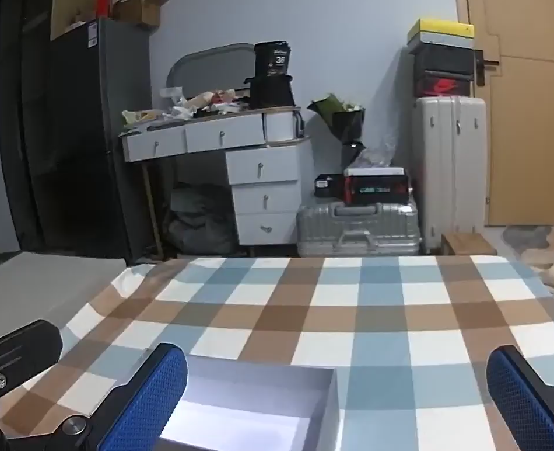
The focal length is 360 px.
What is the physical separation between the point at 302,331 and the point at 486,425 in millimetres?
242

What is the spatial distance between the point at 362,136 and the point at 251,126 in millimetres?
670

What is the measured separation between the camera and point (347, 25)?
1.729 metres

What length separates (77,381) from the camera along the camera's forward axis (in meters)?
0.362

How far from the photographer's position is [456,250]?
1199 millimetres

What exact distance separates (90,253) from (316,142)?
1535 millimetres

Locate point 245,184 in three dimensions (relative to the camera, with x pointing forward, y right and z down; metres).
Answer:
(1.676, -0.151, -0.188)

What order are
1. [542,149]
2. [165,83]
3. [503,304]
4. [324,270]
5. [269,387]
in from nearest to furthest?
[269,387], [503,304], [324,270], [542,149], [165,83]

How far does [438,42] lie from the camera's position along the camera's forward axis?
130.5 cm

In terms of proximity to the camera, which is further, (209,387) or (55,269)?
(55,269)

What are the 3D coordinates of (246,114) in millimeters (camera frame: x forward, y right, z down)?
(1550, -144, -489)

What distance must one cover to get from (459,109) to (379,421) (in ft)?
4.436

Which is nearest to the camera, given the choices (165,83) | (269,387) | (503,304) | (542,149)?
(269,387)

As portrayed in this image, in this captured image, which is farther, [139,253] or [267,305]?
[139,253]

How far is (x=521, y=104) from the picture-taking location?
158.7 centimetres

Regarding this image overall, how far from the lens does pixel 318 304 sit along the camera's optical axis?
0.483m

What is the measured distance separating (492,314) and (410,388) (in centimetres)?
17.3

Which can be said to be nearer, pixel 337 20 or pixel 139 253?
pixel 337 20

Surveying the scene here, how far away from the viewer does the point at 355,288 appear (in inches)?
20.22

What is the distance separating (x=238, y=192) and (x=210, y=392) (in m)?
1.429

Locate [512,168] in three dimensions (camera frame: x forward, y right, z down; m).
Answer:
(1.707, 1.321, -0.344)

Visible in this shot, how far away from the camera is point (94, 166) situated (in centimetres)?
183.3

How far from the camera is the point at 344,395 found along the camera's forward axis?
1.013 ft
